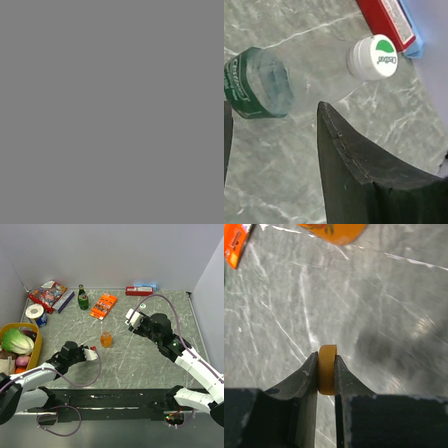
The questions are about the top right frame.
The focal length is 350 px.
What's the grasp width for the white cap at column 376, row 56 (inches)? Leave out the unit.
1.5
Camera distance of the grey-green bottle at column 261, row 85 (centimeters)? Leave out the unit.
34.6
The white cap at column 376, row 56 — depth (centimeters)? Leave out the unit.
24.7
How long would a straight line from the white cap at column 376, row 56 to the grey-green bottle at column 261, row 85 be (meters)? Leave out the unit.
0.135
